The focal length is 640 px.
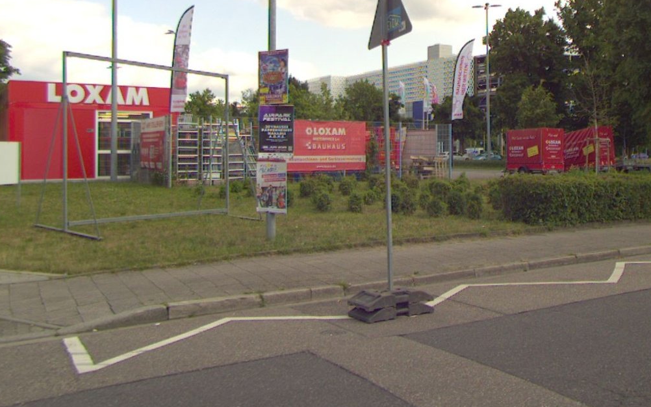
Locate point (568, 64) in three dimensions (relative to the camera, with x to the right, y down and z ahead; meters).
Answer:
(29.33, -16.04, 74.35)

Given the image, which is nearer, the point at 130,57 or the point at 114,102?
the point at 130,57

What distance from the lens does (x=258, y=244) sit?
31.1 feet

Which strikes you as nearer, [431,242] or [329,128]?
[431,242]

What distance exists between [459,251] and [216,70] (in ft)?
23.6

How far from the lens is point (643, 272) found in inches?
313

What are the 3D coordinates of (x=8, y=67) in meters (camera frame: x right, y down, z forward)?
(-13.85, -5.76, 28.74)

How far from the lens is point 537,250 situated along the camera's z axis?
9.45 m

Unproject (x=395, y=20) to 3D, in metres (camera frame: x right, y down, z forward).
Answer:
(0.70, -1.74, 6.18)

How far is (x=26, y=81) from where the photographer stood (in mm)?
23639

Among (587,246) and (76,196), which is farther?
(76,196)

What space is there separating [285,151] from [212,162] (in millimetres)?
11641

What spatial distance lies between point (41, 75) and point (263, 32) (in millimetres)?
16518

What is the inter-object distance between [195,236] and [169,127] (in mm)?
12729

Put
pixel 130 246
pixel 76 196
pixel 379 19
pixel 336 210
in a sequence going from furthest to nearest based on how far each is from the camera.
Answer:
pixel 76 196 → pixel 336 210 → pixel 130 246 → pixel 379 19

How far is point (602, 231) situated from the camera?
36.6ft

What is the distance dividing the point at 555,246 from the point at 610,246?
97 centimetres

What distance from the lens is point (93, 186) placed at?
19.7 metres

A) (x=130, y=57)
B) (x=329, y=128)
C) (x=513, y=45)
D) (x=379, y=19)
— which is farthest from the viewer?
(x=513, y=45)

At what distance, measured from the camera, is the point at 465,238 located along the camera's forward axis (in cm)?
1046

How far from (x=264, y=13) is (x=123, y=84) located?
54.0 feet

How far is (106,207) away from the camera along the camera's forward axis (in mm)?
14535

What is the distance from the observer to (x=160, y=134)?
68.9 ft
